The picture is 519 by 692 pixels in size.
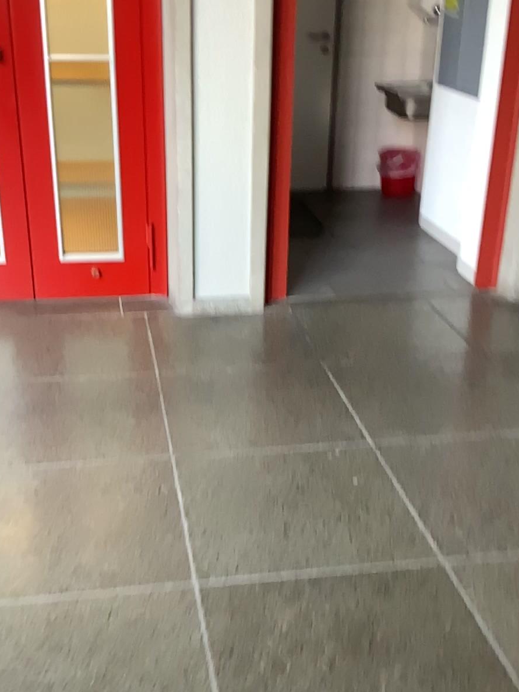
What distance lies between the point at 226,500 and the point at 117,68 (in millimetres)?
2172

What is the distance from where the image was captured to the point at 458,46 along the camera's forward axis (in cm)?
483

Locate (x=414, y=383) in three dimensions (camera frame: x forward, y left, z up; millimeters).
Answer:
(3627, -603, -145)

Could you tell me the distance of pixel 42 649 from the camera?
7.06ft

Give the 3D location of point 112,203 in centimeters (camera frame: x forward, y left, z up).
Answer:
(450, 70, 68)

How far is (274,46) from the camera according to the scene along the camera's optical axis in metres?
4.05

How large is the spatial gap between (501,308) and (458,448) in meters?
1.48

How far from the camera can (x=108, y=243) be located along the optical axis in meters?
4.83

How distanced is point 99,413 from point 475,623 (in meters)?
1.56

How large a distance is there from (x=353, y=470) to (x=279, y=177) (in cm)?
179

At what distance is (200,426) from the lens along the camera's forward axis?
323 cm

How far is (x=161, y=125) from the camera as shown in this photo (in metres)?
4.20

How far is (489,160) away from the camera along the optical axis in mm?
4489

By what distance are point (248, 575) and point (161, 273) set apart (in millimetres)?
2259

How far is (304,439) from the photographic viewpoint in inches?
124

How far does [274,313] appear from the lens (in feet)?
14.2

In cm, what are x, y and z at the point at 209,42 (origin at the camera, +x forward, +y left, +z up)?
(391, 21, 125)
